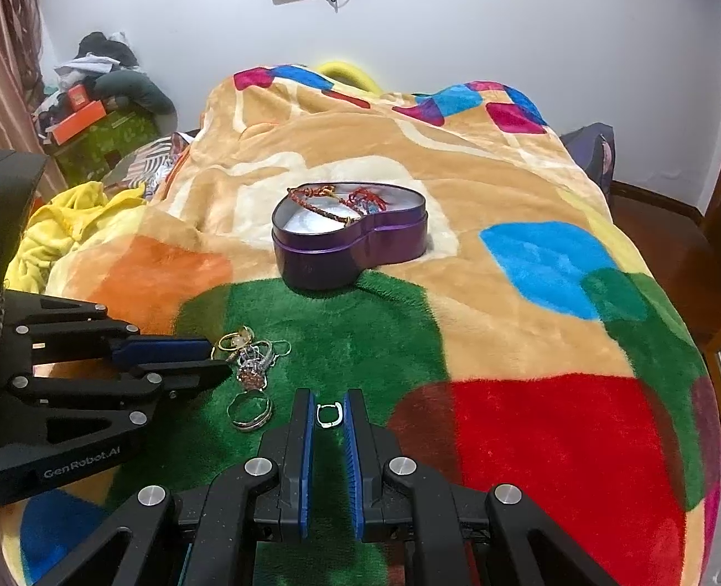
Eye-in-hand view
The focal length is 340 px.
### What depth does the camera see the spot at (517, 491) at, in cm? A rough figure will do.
7

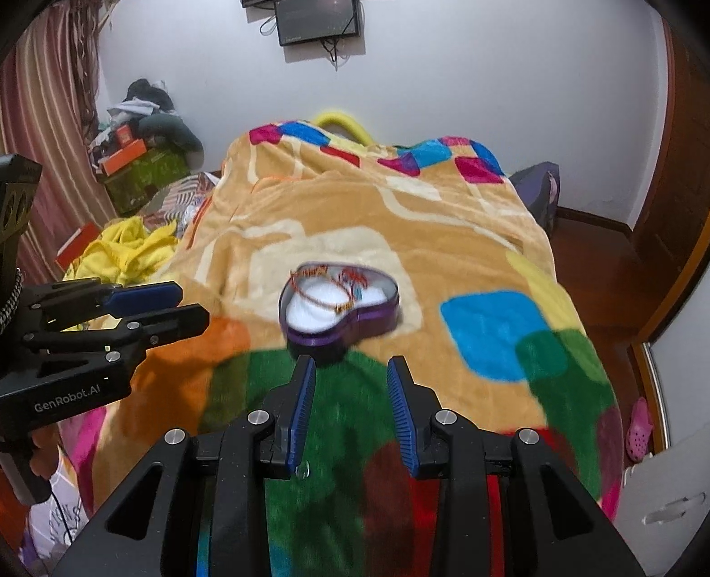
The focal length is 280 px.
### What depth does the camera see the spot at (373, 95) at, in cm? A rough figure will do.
118

